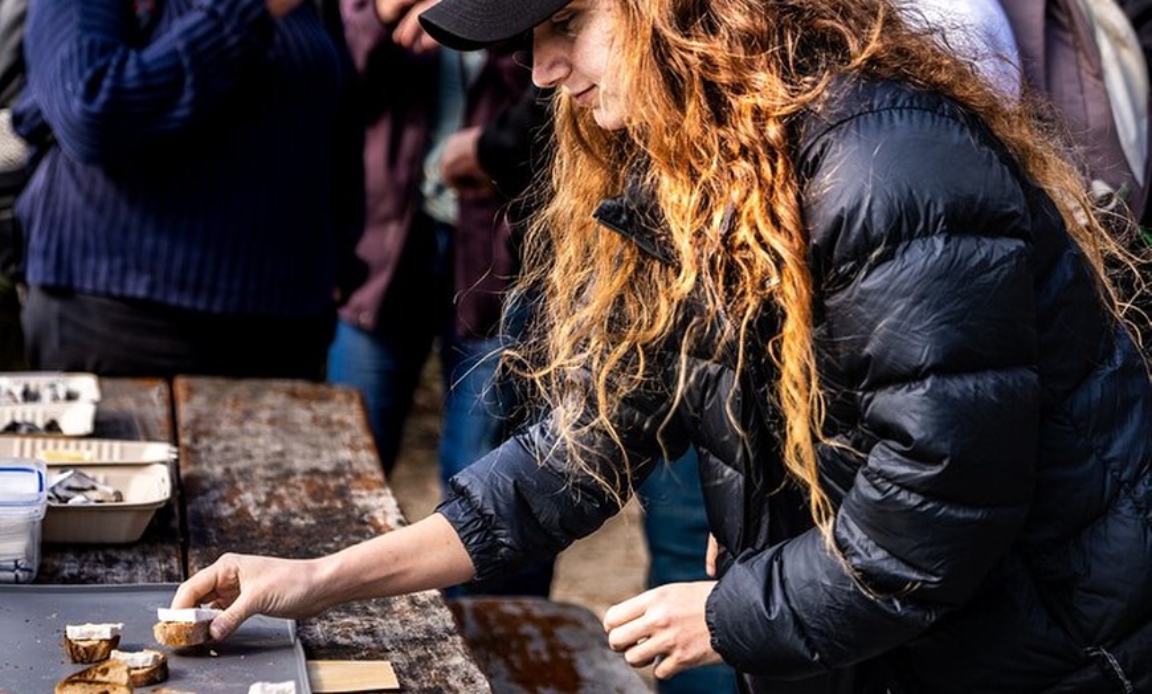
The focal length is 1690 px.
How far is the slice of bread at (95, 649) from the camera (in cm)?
182.5
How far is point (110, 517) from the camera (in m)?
2.262
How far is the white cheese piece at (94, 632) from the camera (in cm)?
186.1
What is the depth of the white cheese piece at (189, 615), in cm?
187.9
